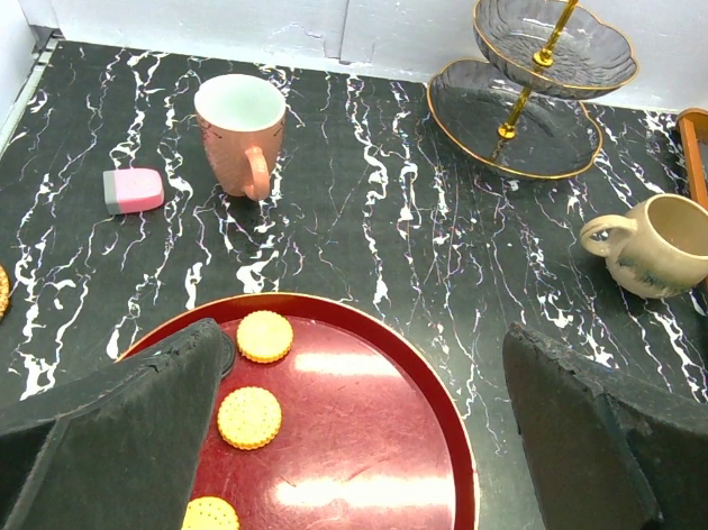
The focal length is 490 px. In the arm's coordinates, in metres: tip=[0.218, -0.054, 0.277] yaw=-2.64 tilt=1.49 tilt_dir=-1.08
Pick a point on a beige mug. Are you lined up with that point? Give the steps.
Beige mug: pixel (660, 247)
Going straight down, the gripper lands at: (298, 497)
Offset right in the picture ≈ 0.326 m
Offset up in the picture ≈ 0.222 m
Picture right, in the arm's axes = (cos(yaw), sin(yaw)) = (cos(-2.64), sin(-2.64)) = (-0.877, -0.481)
Picture up, in the arm's axes = (-sin(yaw), cos(yaw)) = (0.481, -0.877)
Move = offset right × picture right + offset up × picture up = 0.326 × (-0.877, -0.481) + 0.222 × (0.481, -0.877) = (-0.179, -0.352) m
Target = tip + move = (0.218, -0.054) + (-0.179, -0.352) = (0.039, -0.406) m
Distance to move = √((-0.179)² + (-0.352)²) = 0.395 m
Lined up (within 0.02 m)? 0.395 ≥ 0.02, so no
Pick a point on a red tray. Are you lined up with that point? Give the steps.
Red tray: pixel (365, 468)
Going straight down, the gripper lands at: (298, 497)
Offset right in the picture ≈ 0.051 m
Offset up in the picture ≈ 0.023 m
Picture right, in the arm's axes = (cos(yaw), sin(yaw)) = (cos(-2.64), sin(-2.64)) = (-0.877, -0.481)
Picture up, in the arm's axes = (-sin(yaw), cos(yaw)) = (0.481, -0.877)
Move = offset right × picture right + offset up × picture up = 0.051 × (-0.877, -0.481) + 0.023 × (0.481, -0.877) = (-0.034, -0.045) m
Target = tip + move = (0.218, -0.054) + (-0.034, -0.045) = (0.184, -0.099) m
Distance to move = √((-0.034)² + (-0.045)²) = 0.056 m
Lined up (within 0.02 m)? 0.056 ≥ 0.02, so no
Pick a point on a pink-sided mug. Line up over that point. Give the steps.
Pink-sided mug: pixel (239, 103)
Going straight down, the gripper lands at: (298, 497)
Offset right in the picture ≈ -0.089 m
Offset up in the picture ≈ 0.317 m
Picture right, in the arm's axes = (cos(yaw), sin(yaw)) = (cos(-2.64), sin(-2.64)) = (-0.877, -0.481)
Picture up, in the arm's axes = (-sin(yaw), cos(yaw)) = (0.481, -0.877)
Move = offset right × picture right + offset up × picture up = -0.089 × (-0.877, -0.481) + 0.317 × (0.481, -0.877) = (0.231, -0.235) m
Target = tip + move = (0.218, -0.054) + (0.231, -0.235) = (0.449, -0.289) m
Distance to move = √(0.231² + (-0.235)²) = 0.330 m
Lined up already (within 0.02 m)? 0.330 ≥ 0.02, so no
